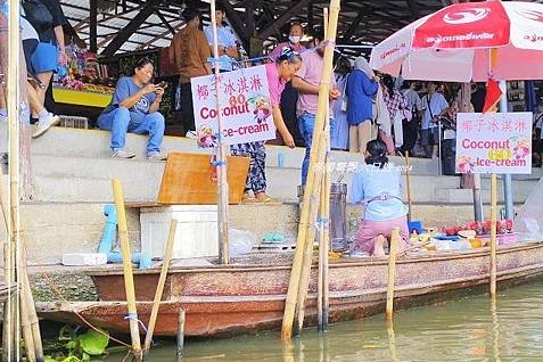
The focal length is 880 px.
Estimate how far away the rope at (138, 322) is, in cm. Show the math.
Endpoints: (124, 315), (146, 332)
Physical span: about 15.9 cm
Span in the image = sqrt((146 - 124)^2 + (332 - 315)^2) = 28 px
Distance from the camera = focal length * physical span / span in the image = 880 * 15.9 / 28 = 499.7 cm
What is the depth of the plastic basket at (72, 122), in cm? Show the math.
Endpoints: (60, 121), (88, 123)
Physical span: about 31.7 cm
Span in the image = sqrt((88 - 60)^2 + (123 - 121)^2) = 28 px
Distance from the camera = focal length * physical span / span in the image = 880 * 31.7 / 28 = 996.3 cm
